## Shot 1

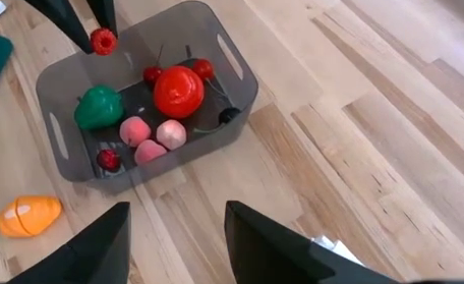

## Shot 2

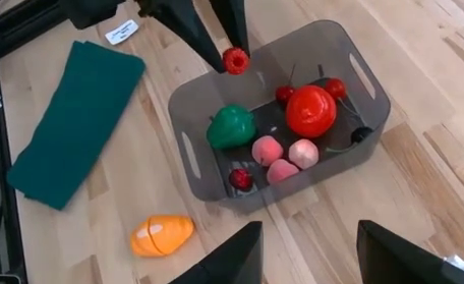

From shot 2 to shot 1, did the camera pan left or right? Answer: right
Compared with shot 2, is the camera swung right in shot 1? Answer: yes
